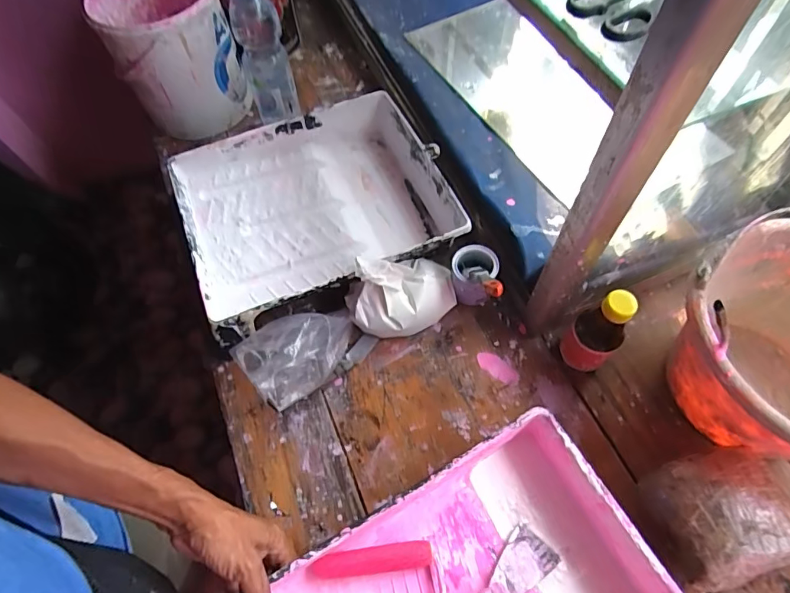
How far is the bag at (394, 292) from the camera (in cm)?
57.6
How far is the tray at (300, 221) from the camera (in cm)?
66.1
